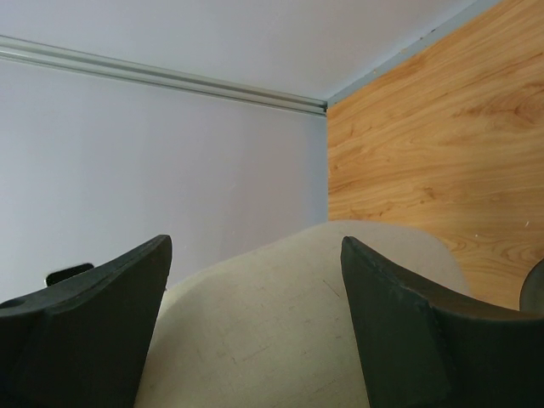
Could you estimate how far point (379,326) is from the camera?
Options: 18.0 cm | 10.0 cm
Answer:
10.0 cm
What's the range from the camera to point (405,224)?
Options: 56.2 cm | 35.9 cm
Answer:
56.2 cm
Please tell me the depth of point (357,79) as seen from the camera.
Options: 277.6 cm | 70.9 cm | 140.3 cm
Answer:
70.9 cm
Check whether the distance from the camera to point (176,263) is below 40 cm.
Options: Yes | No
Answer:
No
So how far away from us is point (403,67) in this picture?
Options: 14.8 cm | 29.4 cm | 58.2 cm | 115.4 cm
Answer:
58.2 cm
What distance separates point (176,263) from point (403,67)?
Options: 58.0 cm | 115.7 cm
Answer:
58.0 cm
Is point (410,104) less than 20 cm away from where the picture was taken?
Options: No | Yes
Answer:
No
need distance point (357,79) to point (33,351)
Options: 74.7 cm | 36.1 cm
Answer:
74.7 cm
